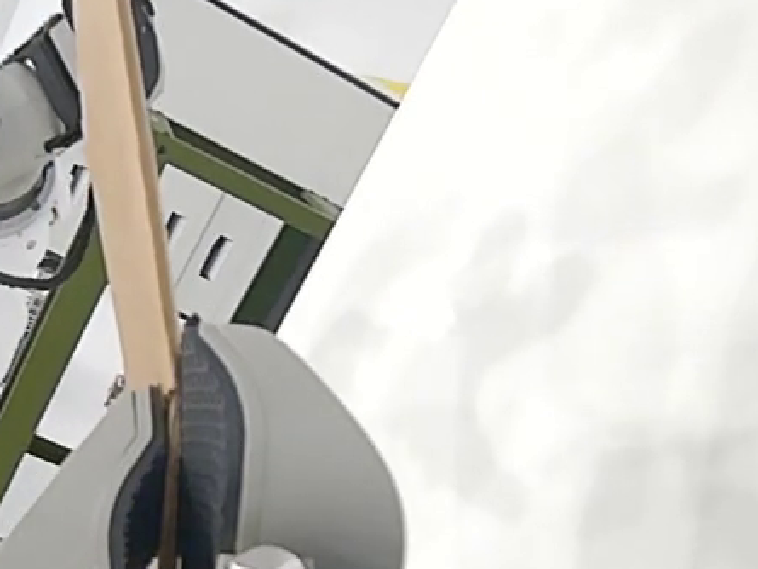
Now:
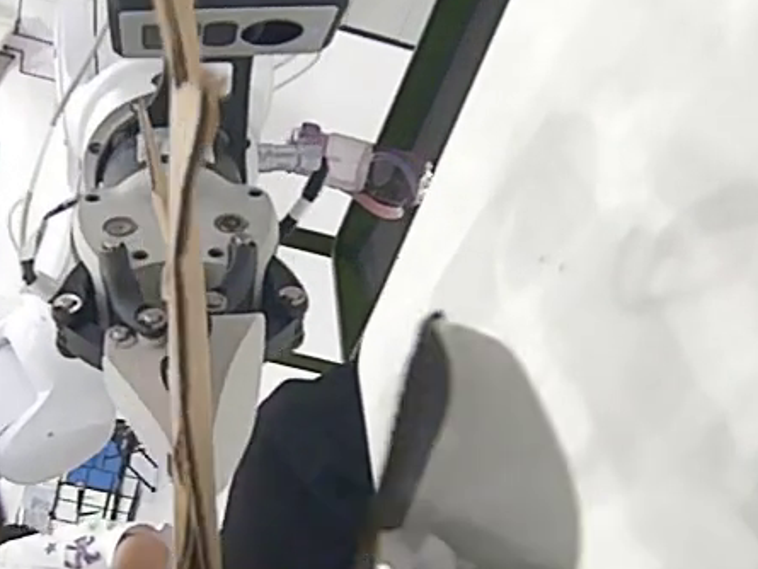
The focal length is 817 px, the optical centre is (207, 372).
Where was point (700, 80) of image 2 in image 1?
[414, 344]
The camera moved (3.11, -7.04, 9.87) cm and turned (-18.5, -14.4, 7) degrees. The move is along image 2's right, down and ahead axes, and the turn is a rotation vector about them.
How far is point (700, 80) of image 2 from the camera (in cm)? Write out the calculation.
In image 1: (414, 344)
Lens distortion: too large to triangulate
Depth ≈ 30.7 cm
